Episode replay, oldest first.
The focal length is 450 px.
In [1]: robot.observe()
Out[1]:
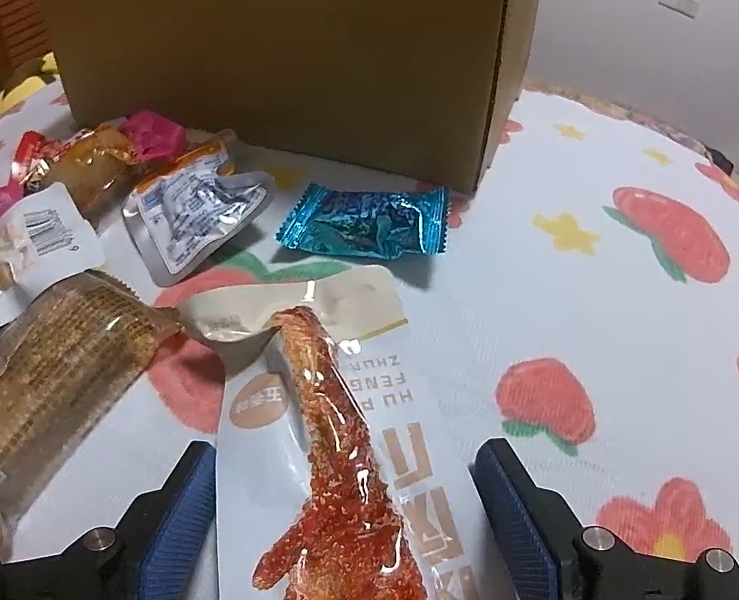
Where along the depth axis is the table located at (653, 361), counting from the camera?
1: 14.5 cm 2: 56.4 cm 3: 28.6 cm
1
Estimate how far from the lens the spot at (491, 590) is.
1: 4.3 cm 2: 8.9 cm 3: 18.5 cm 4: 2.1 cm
2
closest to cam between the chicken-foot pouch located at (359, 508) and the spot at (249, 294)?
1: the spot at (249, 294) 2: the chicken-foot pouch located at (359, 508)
2
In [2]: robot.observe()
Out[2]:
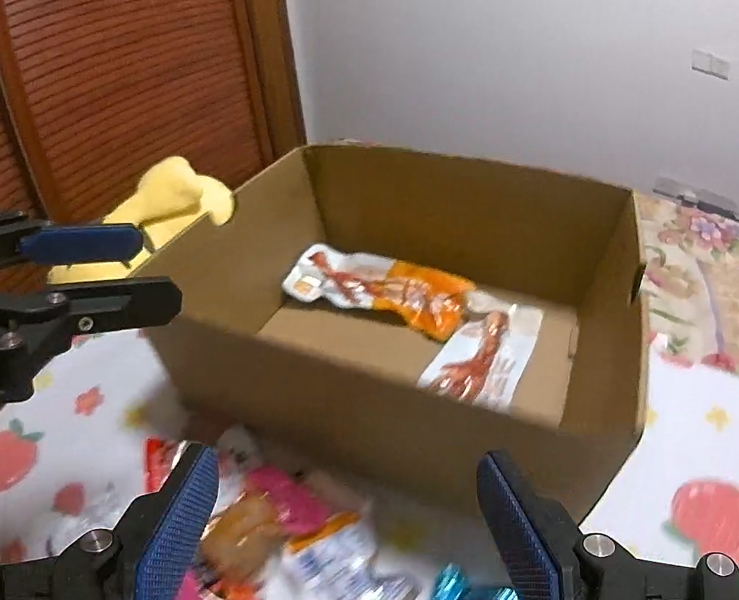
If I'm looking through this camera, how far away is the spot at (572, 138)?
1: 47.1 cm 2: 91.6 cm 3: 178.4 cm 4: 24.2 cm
3
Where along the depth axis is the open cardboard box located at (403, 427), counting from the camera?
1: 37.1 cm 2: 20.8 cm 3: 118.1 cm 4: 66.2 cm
2
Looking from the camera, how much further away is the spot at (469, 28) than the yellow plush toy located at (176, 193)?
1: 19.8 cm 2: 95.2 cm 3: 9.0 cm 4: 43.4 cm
2
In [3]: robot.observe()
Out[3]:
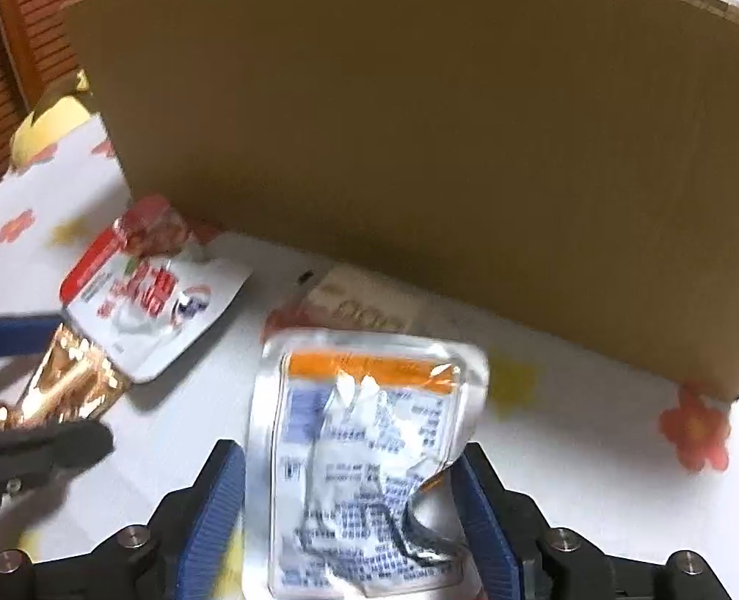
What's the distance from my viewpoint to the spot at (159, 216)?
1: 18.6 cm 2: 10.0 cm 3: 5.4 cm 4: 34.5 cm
1
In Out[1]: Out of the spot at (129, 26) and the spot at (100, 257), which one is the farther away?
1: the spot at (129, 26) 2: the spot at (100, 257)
1
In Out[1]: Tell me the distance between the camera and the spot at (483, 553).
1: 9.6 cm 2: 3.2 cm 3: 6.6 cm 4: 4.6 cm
1
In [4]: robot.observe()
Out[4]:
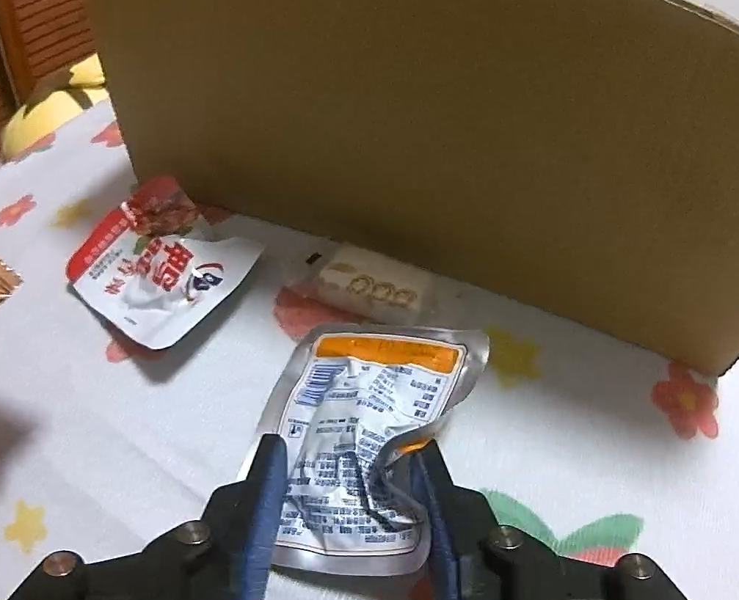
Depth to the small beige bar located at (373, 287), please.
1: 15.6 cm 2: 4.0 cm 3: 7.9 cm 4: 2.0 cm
1
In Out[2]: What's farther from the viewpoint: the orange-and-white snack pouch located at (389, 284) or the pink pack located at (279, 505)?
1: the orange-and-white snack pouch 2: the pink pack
1
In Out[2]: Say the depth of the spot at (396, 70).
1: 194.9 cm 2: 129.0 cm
1
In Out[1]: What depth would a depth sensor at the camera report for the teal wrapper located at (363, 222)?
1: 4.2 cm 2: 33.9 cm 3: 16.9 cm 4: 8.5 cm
3
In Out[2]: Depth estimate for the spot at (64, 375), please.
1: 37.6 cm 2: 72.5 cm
1
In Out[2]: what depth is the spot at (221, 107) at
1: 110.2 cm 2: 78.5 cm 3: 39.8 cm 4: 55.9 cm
1
